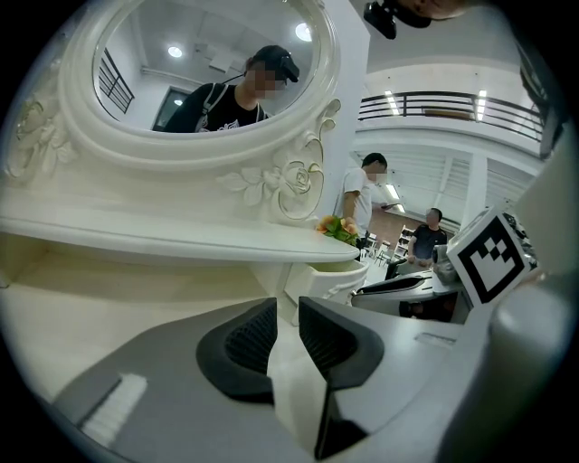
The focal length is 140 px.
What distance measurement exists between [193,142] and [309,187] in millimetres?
211

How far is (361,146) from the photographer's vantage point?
232.3 centimetres

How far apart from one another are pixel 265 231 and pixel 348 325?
0.156 m

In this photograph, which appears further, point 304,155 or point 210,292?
point 304,155

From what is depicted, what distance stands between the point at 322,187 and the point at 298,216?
89 millimetres

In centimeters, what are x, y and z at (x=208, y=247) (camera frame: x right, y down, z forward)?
(-6.3, 1.3, 9.7)

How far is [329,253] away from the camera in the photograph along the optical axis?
0.178m

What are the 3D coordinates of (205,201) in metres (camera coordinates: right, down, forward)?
(-0.125, -0.044, 0.182)

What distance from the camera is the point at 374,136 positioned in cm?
204.5

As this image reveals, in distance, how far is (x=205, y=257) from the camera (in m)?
0.096

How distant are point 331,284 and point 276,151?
8.88 inches

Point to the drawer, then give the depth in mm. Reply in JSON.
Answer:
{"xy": [336, 276], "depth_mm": 151}

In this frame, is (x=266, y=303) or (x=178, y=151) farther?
(x=178, y=151)

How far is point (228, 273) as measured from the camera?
205mm

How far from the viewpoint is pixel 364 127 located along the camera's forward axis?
2117 mm

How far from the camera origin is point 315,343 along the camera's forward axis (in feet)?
0.264

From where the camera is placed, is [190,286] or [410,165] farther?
[410,165]

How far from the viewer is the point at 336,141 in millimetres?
340
